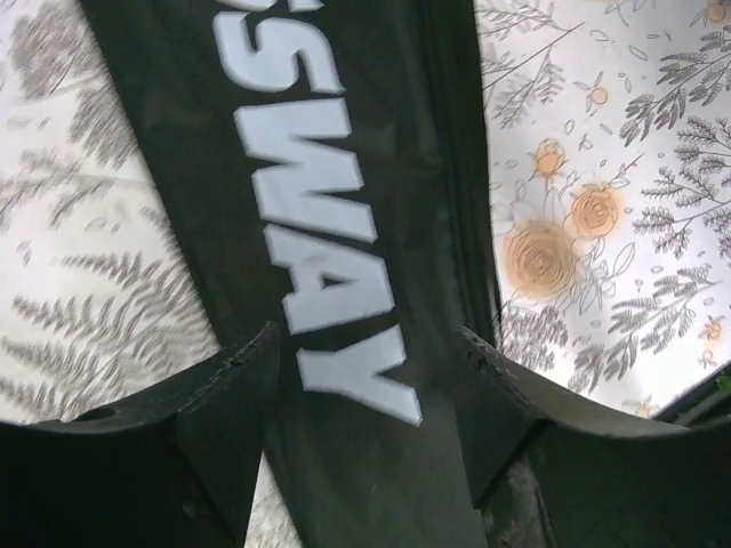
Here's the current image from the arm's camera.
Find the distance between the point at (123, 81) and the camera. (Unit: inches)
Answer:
8 in
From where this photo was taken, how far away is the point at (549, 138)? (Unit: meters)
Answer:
0.24 m
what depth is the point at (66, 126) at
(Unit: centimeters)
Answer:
21 cm
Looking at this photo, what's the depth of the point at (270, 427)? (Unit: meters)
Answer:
0.20 m
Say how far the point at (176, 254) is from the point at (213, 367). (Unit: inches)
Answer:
5 in
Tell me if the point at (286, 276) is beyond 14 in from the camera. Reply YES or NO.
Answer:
NO
